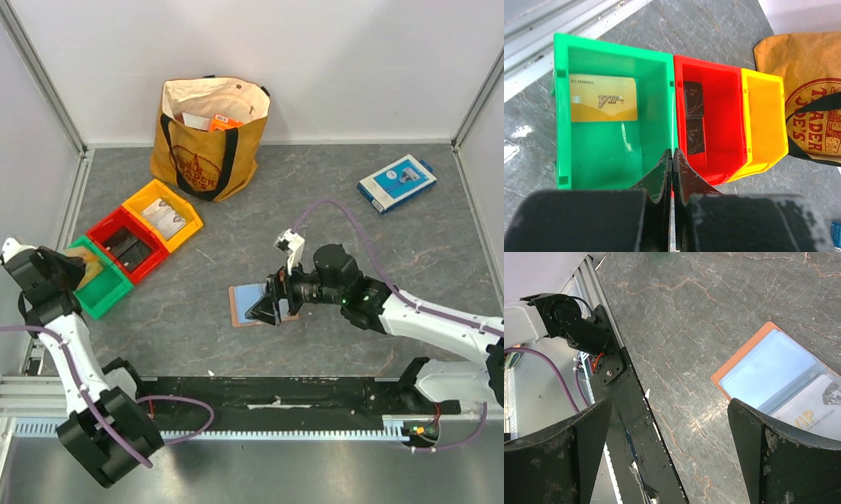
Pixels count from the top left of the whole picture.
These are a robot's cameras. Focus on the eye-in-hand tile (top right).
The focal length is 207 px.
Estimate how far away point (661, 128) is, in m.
0.245
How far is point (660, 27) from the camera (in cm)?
32.4
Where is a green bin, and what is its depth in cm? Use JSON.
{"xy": [609, 152], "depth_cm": 26.3}
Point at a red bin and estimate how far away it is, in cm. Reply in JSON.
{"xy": [715, 105], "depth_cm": 33.5}
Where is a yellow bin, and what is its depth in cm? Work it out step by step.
Position in the image: (764, 120)
Endpoints: (757, 173), (769, 74)
Apparent span = √((769 − 757)² + (173 − 74)²) = 100 px
Physical span ≈ 18.1 cm
Distance = focal length × physical span ÷ apparent span = 207 × 18.1 ÷ 100 = 37.5 cm
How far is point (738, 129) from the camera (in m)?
0.302
